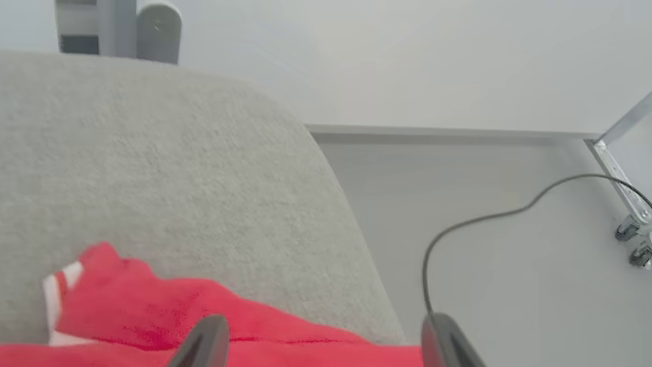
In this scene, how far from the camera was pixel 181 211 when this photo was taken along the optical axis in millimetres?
261

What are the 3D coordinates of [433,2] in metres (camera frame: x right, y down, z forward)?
(0.144, -0.239, 0.676)

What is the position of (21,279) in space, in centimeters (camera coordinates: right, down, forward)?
(-13.2, 4.1, 20.1)

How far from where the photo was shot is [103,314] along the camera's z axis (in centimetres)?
17.9

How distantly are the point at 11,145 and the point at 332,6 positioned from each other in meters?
0.45

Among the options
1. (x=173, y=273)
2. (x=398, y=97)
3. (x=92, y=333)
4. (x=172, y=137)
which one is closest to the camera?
(x=92, y=333)

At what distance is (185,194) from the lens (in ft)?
0.89

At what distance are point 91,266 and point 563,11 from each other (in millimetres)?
785

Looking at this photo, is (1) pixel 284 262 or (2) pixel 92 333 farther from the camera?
(1) pixel 284 262

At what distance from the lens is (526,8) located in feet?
2.45

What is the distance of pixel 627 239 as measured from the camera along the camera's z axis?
958 millimetres

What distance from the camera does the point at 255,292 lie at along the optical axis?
0.24 m

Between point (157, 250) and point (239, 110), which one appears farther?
point (239, 110)

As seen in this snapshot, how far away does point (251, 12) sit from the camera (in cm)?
57.5

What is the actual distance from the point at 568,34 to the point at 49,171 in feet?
2.64

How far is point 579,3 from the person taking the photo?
2.482 ft

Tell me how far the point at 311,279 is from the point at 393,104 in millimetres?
589

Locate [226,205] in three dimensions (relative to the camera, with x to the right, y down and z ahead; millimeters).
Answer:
(-57, 13, 276)

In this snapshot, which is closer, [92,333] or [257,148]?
[92,333]

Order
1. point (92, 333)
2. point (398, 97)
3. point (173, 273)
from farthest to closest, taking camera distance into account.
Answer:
point (398, 97), point (173, 273), point (92, 333)

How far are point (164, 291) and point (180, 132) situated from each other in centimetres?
13.2

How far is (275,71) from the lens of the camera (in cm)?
65.7

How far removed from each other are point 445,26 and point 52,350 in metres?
0.68
